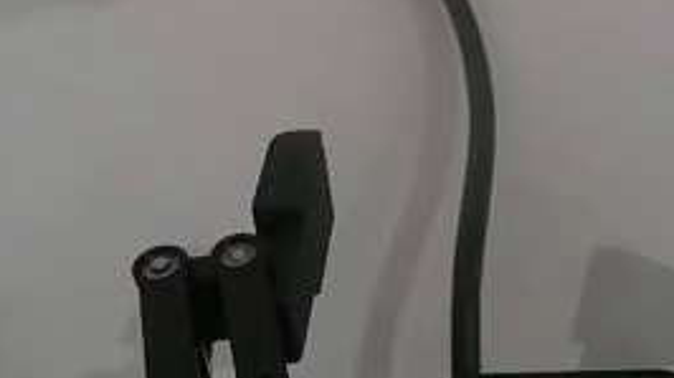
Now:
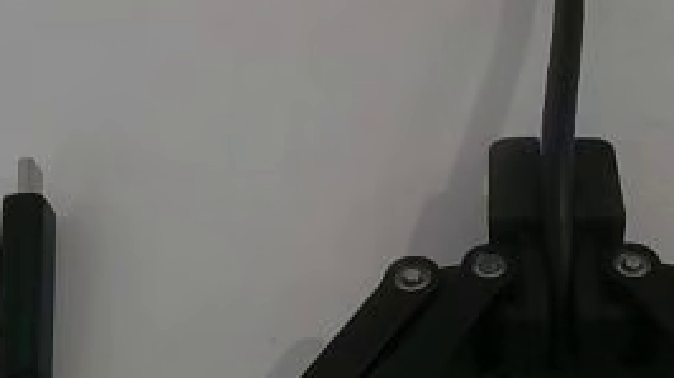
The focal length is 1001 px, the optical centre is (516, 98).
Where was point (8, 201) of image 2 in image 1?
out of view
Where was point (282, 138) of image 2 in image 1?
hidden
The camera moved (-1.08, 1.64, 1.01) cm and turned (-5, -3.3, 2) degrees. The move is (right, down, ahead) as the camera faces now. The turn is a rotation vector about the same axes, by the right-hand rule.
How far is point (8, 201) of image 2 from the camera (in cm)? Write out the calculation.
Match in image 1: out of view, so can't triangulate
Estimated depth ≈ 18.6 cm
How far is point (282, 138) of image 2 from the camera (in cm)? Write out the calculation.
Match in image 1: hidden, so can't triangulate
Estimated depth ≈ 20.5 cm
